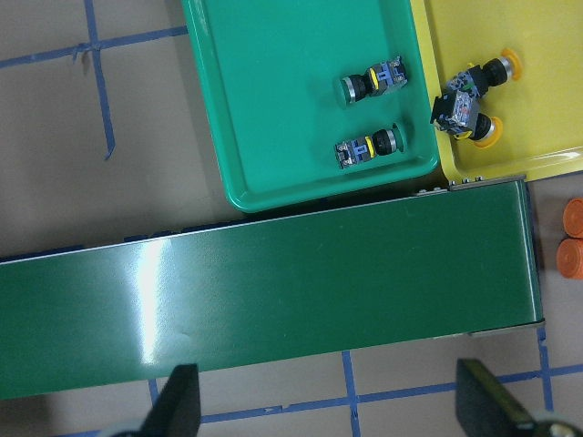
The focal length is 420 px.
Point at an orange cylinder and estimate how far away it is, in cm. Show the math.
Position in the image: (566, 264)
Edges: (569, 238), (569, 278)
Size in pixels = 278 - 238 = 40 px
Real size ~ 4.5 cm
Depth = focal length * real size / size in pixels = 420 * 4.5 / 40 = 47.2 cm
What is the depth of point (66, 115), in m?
0.511
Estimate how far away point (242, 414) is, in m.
0.529
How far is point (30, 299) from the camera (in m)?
0.453
